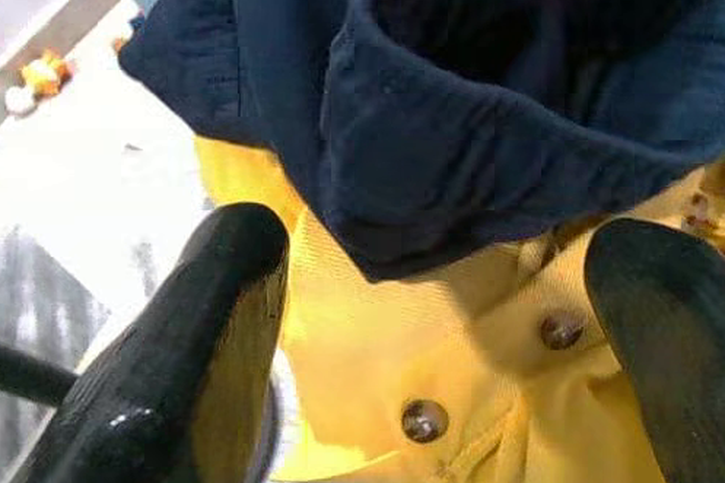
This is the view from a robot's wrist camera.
Q: Is the small round button over 1 inch wide?
A. Yes
B. No
A: B
Q: From the camera's view, does the yellow shirt at (544, 444) sit to the right or to the left of the small round button?
A. right
B. left
A: A
